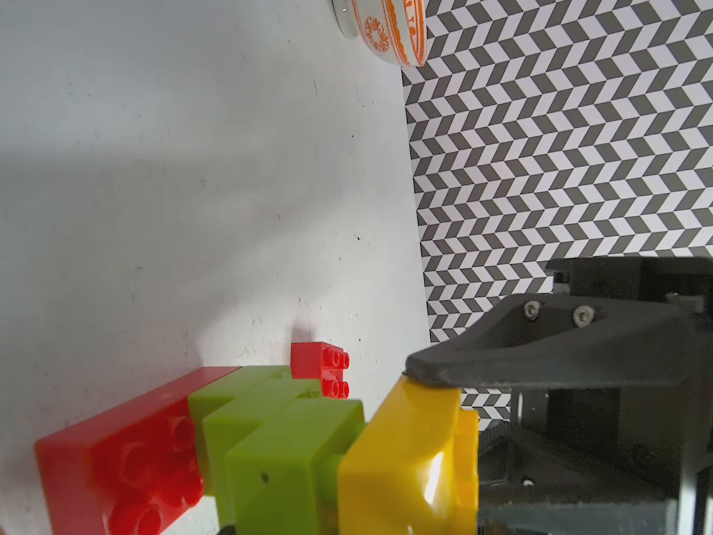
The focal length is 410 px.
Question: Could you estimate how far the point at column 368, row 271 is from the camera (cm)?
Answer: 37.4 centimeters.

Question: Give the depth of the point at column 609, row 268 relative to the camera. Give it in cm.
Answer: 14.7 centimeters.

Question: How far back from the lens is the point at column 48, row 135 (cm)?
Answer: 10.7 centimeters.

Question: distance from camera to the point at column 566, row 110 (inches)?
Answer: 22.7 inches.

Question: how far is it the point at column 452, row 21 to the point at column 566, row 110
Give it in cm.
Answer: 19.4 centimeters.

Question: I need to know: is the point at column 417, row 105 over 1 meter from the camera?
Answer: No.

